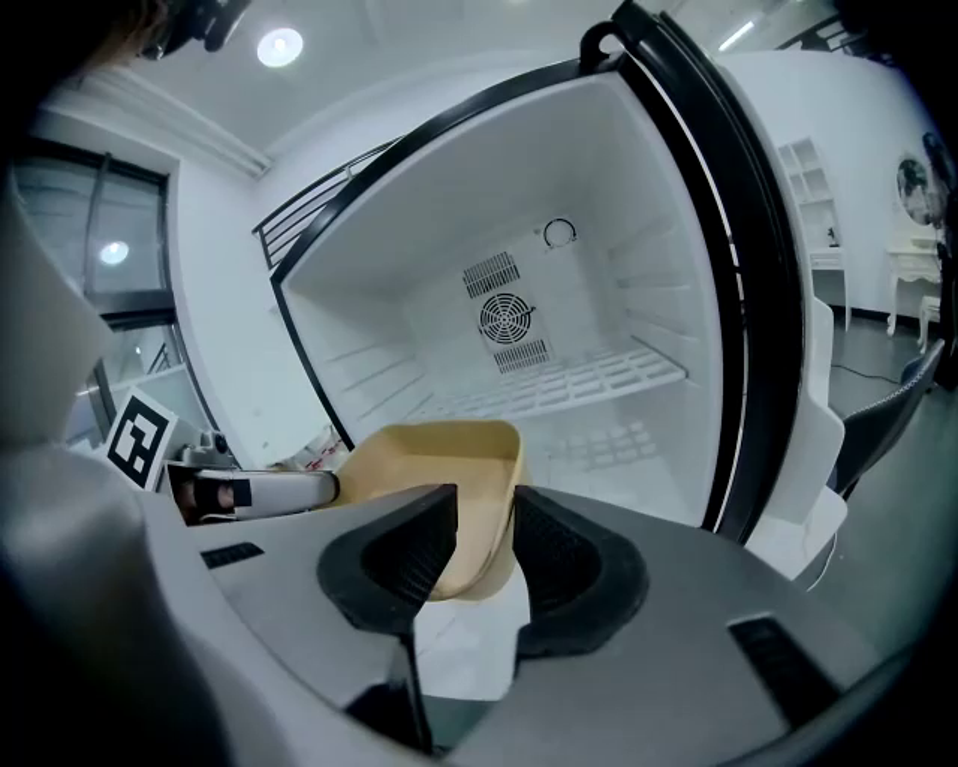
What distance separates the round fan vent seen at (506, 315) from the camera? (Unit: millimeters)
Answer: 345 millimeters
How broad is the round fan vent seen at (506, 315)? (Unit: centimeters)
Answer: 8 centimeters
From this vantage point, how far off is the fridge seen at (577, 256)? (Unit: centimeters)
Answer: 29 centimeters
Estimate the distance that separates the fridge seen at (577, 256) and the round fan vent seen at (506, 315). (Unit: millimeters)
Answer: 137 millimeters
